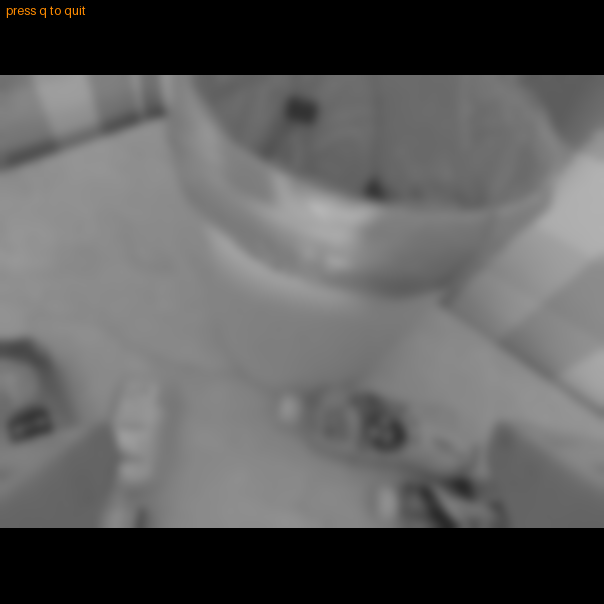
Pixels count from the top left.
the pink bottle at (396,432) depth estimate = 0.369 m.
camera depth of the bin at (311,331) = 0.296 m.
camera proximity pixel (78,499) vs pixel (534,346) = Pixel (78,499).
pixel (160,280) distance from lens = 0.498 m.
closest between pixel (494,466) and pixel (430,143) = Pixel (494,466).
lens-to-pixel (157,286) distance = 0.491 m.
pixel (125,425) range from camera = 0.329 m.
